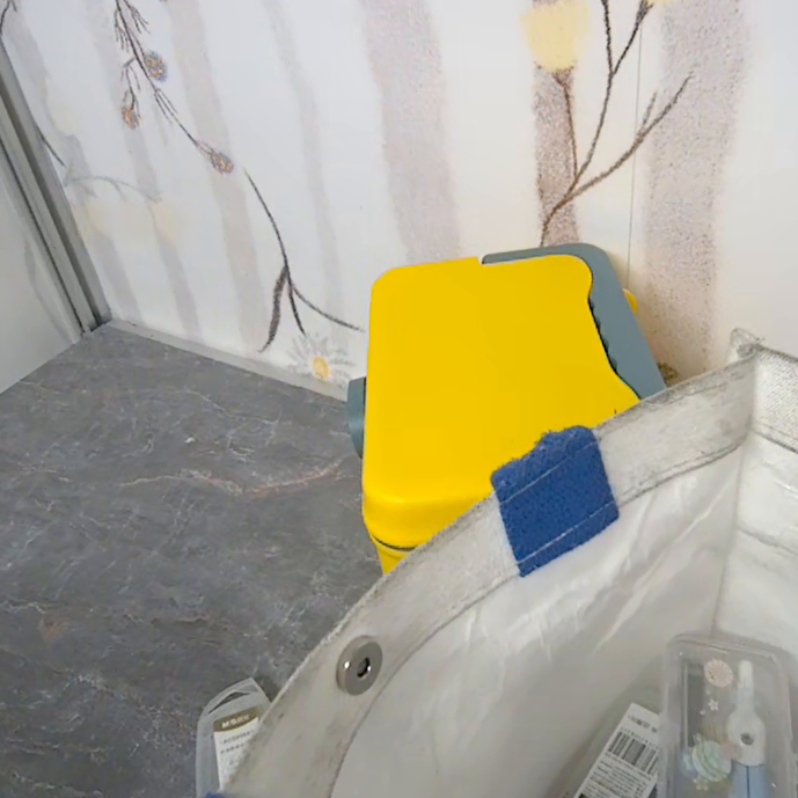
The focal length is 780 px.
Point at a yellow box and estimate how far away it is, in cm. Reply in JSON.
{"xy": [485, 351], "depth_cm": 44.7}
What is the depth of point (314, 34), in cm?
54.3
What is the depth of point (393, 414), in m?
0.41
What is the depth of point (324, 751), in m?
0.20
